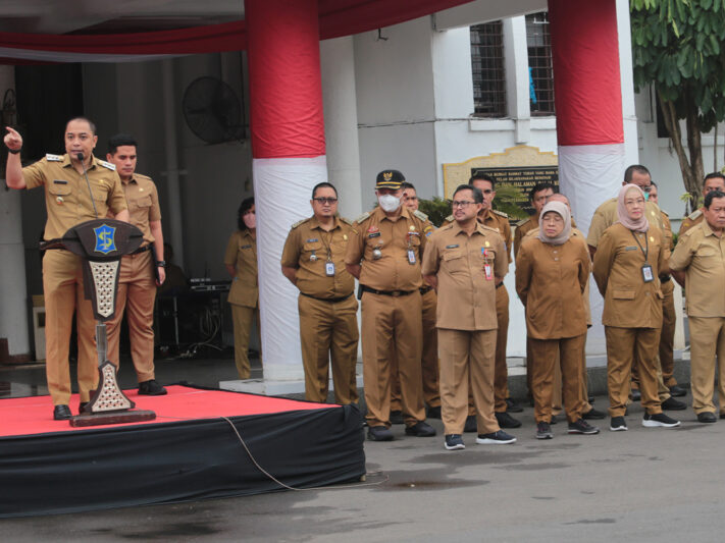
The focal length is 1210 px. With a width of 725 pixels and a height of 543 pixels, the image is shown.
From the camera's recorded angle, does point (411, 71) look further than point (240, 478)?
Yes

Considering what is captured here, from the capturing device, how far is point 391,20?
11.8 metres

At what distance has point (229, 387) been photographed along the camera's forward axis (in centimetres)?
977

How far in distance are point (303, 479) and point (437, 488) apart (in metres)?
0.75

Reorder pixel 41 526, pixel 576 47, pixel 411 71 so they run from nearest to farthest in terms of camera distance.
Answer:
1. pixel 41 526
2. pixel 576 47
3. pixel 411 71

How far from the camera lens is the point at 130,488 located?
6.25 meters

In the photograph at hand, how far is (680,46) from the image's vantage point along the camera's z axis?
17.3 meters

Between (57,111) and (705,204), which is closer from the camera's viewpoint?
(705,204)

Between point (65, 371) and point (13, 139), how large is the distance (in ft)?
4.93

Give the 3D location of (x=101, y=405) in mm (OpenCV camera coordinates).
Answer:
(-1418, 731, 6553)

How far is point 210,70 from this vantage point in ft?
50.8

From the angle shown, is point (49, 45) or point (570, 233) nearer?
point (570, 233)

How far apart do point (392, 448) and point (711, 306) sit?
2.57 metres

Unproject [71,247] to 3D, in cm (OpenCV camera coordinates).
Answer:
(-158, -13, 654)

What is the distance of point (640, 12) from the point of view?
1754cm

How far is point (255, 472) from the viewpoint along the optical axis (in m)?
6.55

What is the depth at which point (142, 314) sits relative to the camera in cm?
798

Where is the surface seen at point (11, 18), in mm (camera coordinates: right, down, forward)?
(-3711, -2675, 12754)

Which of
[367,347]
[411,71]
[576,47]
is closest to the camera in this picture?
[367,347]

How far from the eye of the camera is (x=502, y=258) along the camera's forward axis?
8.22 m

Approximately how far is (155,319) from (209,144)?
239 centimetres

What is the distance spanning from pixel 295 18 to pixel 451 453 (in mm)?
3734

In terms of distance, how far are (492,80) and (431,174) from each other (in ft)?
5.14
